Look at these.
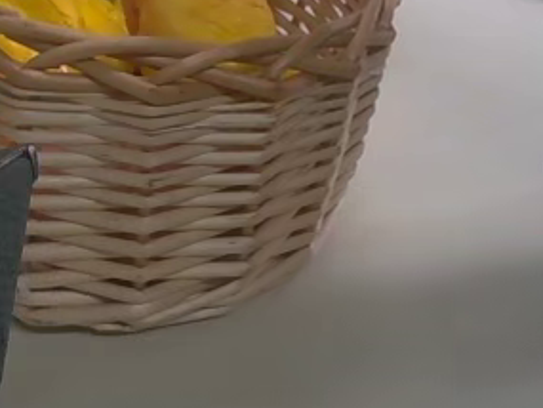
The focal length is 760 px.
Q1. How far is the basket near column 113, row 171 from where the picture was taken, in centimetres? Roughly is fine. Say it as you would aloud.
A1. twenty centimetres

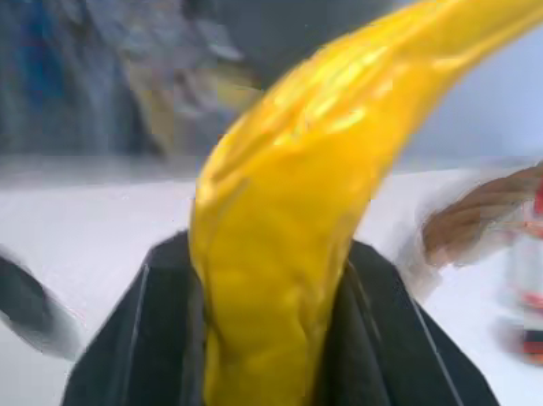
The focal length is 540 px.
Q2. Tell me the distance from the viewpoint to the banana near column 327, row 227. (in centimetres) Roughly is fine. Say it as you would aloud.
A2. seven centimetres

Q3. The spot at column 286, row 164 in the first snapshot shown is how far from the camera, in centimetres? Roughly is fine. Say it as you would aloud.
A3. twenty-three centimetres

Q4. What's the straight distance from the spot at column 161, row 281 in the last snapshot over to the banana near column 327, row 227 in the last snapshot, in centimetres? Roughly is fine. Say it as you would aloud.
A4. two centimetres

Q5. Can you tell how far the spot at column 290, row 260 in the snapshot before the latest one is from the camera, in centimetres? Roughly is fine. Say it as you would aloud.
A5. twenty-six centimetres

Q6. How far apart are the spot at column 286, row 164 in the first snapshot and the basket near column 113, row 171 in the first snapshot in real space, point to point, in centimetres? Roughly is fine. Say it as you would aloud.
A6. five centimetres

